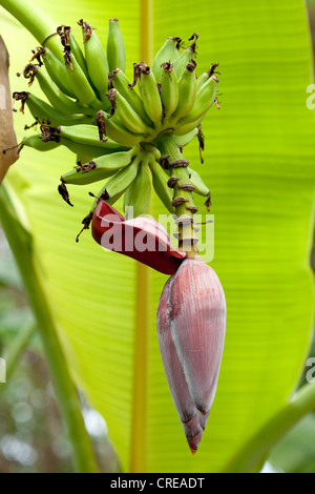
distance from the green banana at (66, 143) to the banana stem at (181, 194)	8 inches
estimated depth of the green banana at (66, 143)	50 inches
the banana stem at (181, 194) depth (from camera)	46 inches
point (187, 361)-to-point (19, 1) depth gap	7 inches
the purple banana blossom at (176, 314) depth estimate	43 inches
